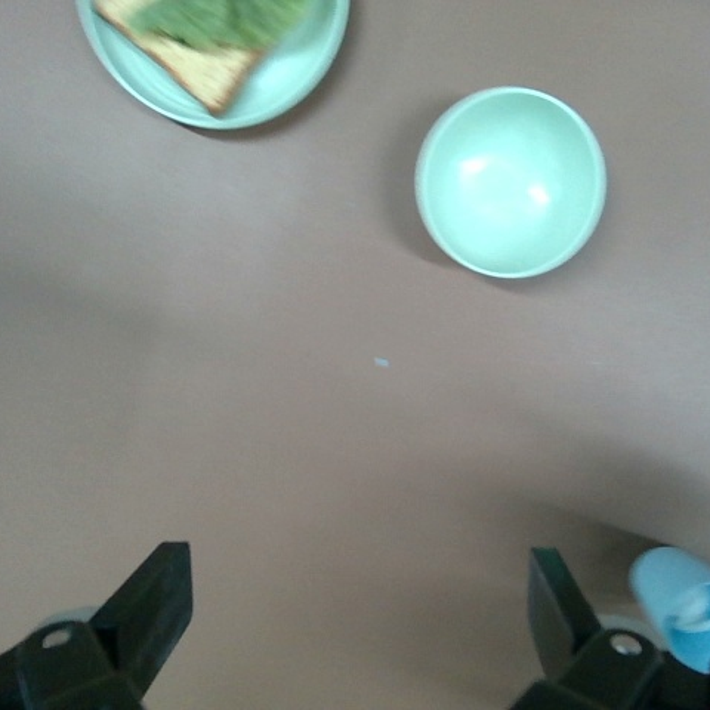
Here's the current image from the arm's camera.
> Is 70 centimeters more than the distance from the fingertips to the standing cup at (697, 611)? Write 1 for yes and 0 for no.
1
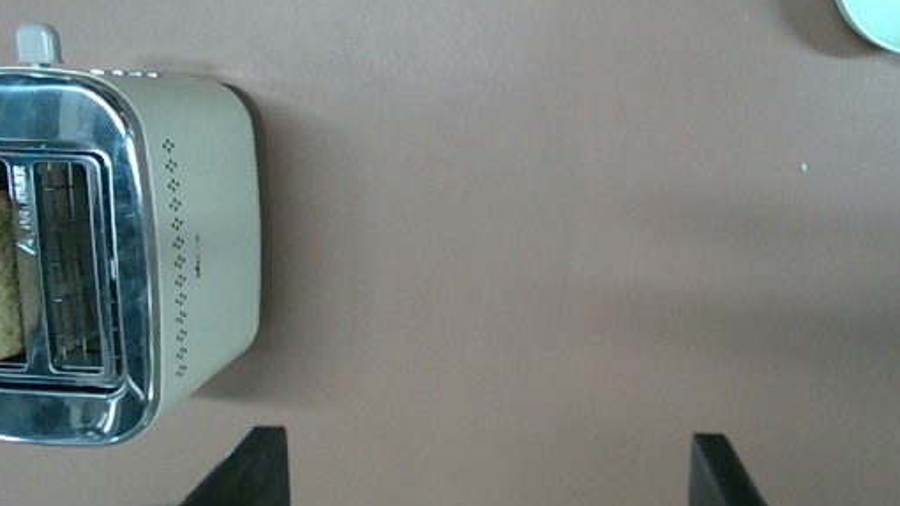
> Is 90 centimeters more than the distance from the fingertips to the toaster at (112, 251)? Write 1 for yes and 0 for no.
1
